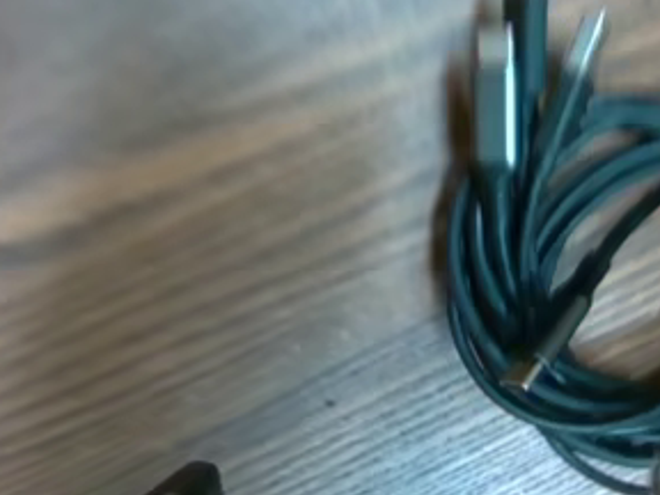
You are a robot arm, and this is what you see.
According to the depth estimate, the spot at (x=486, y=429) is 8.0 in from the camera.
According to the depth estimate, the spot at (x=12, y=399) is 7.8 in from the camera.
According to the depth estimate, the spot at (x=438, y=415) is 8.0 in from the camera.
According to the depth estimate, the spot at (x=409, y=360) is 7.8 in from the camera.
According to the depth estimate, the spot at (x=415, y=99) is 7.3 in from the camera.
